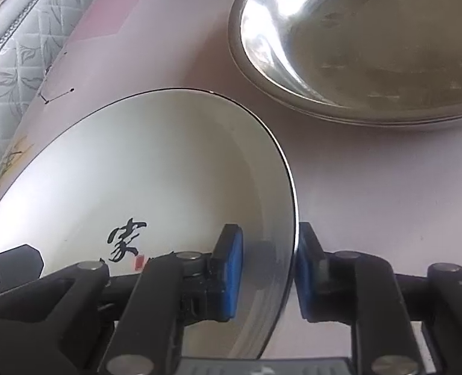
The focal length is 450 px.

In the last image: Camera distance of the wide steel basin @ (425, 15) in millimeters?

roughly 213 millimeters

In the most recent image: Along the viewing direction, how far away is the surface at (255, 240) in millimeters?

roughly 151 millimeters

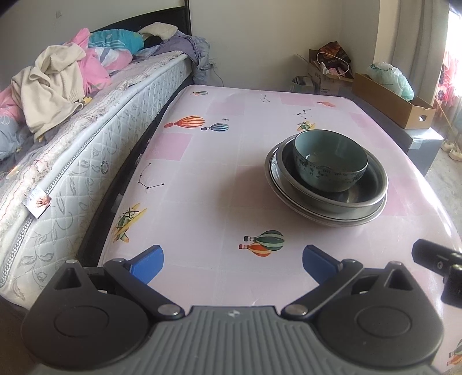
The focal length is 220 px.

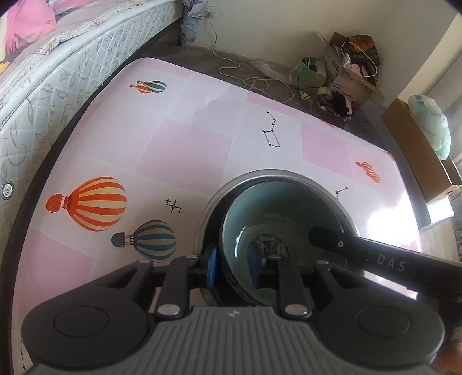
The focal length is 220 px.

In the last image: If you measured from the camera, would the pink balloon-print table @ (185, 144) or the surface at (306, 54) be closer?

the pink balloon-print table @ (185, 144)

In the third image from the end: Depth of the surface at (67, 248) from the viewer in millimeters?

roughly 207 millimeters

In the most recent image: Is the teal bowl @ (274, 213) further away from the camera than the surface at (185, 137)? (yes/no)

no

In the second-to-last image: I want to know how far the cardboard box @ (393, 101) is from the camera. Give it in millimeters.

roughly 676 millimeters

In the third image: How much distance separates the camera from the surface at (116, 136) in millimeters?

roughly 234 millimeters

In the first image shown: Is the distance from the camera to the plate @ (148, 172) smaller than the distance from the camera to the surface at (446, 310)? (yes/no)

no

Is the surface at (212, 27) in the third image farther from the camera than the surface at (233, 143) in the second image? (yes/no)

yes

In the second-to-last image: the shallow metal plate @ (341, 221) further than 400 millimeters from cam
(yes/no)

no

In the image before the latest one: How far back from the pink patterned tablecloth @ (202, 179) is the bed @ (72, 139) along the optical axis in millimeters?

roughly 93 millimeters

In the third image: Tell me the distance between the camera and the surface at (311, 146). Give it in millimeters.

roughly 321 millimeters

